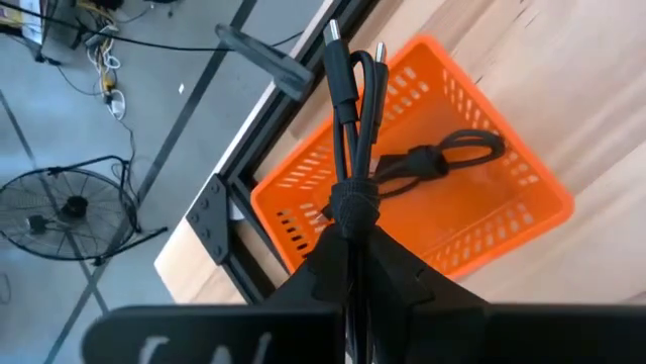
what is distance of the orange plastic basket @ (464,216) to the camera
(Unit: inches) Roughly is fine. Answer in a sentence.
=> Relative to the camera, the orange plastic basket @ (464,216) sits at a depth of 8 inches.
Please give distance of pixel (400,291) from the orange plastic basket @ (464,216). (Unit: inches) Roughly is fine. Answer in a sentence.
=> In the real scene, pixel (400,291) and the orange plastic basket @ (464,216) are separated by 7 inches, point to point.
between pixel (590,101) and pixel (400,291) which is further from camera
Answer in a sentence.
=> Depth comparison of pixel (590,101) and pixel (400,291): the farther is pixel (590,101).
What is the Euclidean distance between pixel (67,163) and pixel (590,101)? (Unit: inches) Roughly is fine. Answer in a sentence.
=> As the crow flies, pixel (67,163) to pixel (590,101) is 109 inches.
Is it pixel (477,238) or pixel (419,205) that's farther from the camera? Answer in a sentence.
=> Between pixel (477,238) and pixel (419,205), the one lying at greater depth is pixel (419,205).
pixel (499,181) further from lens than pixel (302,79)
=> no
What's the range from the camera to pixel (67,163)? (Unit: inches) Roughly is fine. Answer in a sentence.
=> Looking through the camera, pixel (67,163) is about 86 inches away.
